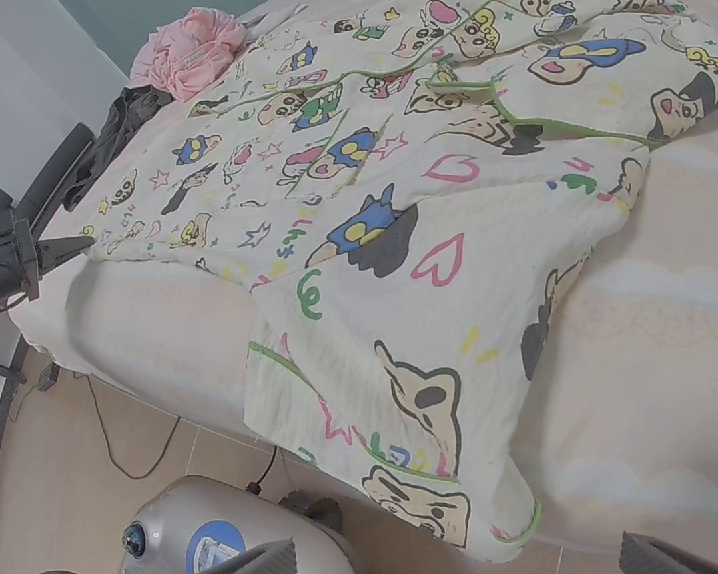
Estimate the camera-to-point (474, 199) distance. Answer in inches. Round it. Depth: 5 inches.
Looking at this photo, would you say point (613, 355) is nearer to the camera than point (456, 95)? yes
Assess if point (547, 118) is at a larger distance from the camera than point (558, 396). yes
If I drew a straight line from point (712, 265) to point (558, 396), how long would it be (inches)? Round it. That's roughly 3 inches.
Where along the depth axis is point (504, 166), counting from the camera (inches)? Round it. Looks like 5 inches.
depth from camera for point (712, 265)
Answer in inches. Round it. It's about 3 inches away.
